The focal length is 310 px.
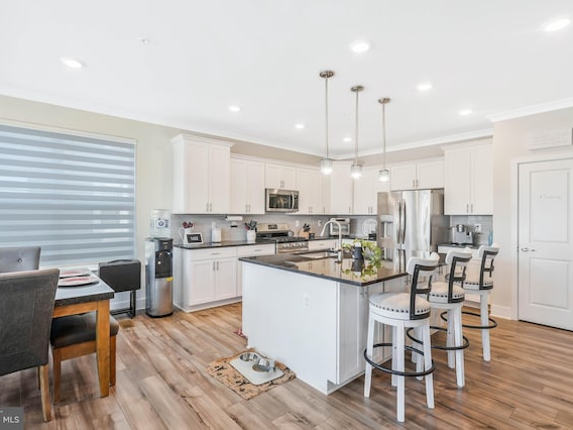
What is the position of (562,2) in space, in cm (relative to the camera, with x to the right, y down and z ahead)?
(176, -136, 207)

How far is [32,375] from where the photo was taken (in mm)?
2571

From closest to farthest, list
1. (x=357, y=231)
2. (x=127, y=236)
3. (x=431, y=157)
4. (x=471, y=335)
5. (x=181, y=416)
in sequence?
(x=181, y=416)
(x=471, y=335)
(x=127, y=236)
(x=431, y=157)
(x=357, y=231)

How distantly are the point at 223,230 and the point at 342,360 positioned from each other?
3.36 meters

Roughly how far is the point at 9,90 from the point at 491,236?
6.43 m

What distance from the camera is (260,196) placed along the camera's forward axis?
5.59 m

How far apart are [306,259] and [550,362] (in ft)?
7.99

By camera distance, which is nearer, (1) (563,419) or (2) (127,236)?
(1) (563,419)

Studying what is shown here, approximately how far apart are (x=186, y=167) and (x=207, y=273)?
1558 millimetres

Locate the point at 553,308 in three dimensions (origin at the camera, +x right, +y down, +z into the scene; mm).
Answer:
(3249, 1138, 3935)

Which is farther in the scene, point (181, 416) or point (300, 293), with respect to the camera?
point (300, 293)

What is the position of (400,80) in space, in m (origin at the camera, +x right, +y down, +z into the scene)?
(1.15, -1.35, 3.19)

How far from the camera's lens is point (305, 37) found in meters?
2.43

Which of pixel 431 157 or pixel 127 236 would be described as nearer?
pixel 127 236

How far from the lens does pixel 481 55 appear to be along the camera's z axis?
2707mm

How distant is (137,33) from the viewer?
2.36m

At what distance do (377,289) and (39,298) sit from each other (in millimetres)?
2456

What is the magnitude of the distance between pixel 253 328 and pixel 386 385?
1293 mm

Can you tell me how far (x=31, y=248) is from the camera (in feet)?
9.97

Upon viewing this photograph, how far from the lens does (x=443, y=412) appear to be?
7.21ft

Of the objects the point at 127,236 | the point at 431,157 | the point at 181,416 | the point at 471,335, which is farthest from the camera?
the point at 431,157

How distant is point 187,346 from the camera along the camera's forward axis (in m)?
3.22

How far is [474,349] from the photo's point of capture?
325cm
